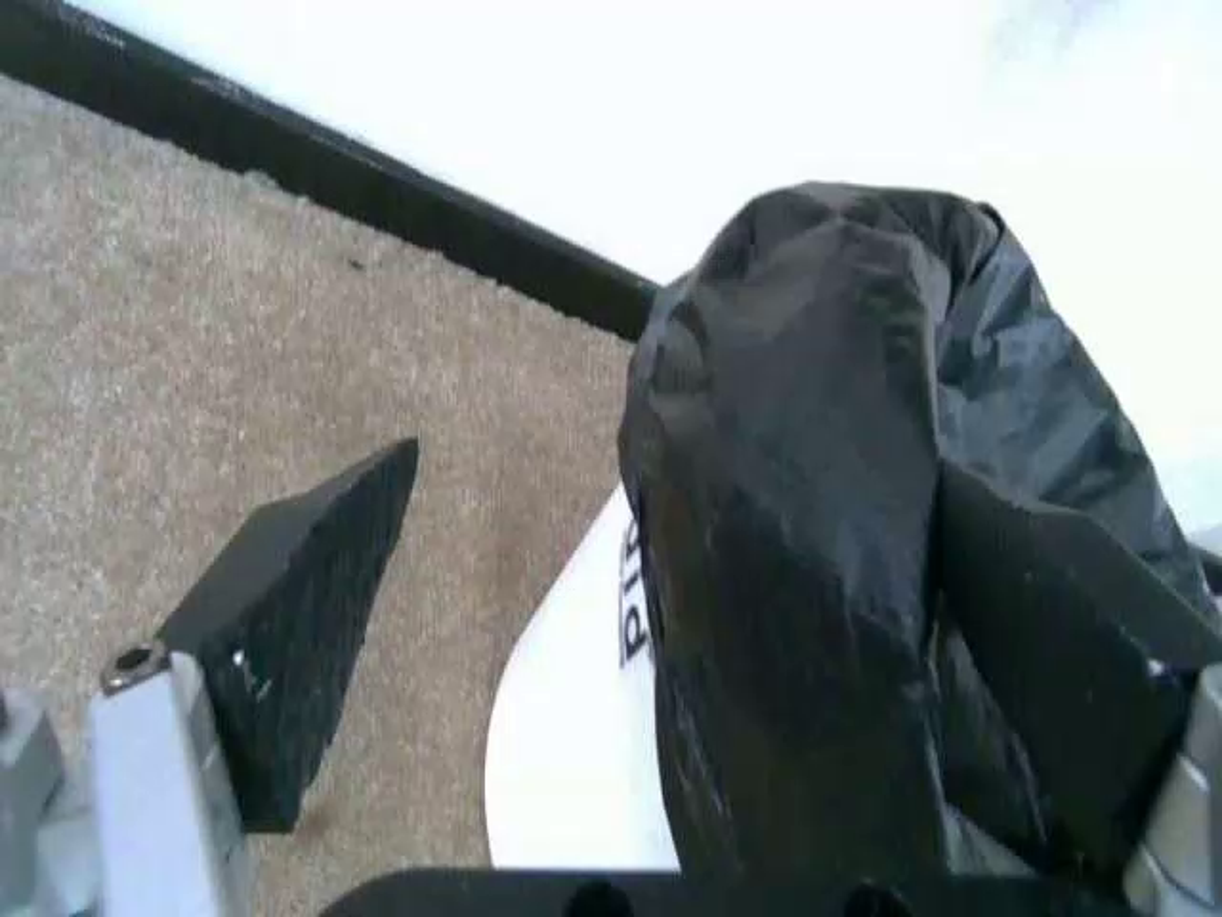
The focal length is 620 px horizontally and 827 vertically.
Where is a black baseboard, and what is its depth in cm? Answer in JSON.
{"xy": [58, 48], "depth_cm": 35.6}
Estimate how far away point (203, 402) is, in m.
0.36
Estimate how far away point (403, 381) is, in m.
0.42
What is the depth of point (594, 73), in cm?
37.7
